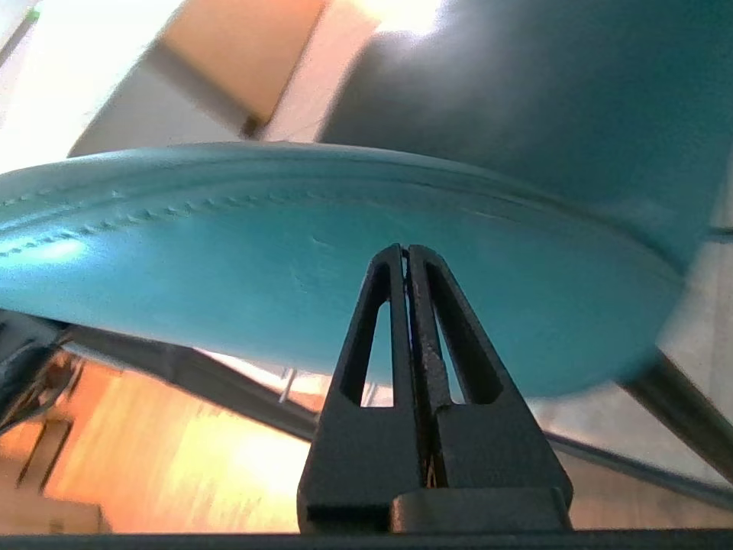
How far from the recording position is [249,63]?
2.739 meters

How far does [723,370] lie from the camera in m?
0.687

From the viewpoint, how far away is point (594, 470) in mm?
747

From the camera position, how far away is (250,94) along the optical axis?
273.8 cm

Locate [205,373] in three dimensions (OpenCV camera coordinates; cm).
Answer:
(-25.8, 15.9, 78.2)

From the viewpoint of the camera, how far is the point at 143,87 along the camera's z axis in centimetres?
130.7

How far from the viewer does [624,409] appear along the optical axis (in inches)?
29.77

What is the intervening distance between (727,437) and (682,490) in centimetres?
30.2

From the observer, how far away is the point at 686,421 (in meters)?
0.402

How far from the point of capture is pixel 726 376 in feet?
2.232

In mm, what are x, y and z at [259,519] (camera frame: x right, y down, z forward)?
(-272, 620, 1229)

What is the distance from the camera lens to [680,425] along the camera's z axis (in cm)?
40.5

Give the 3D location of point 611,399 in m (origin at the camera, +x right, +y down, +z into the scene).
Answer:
(0.391, 0.198, 0.777)

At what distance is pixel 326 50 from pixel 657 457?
258.5 centimetres
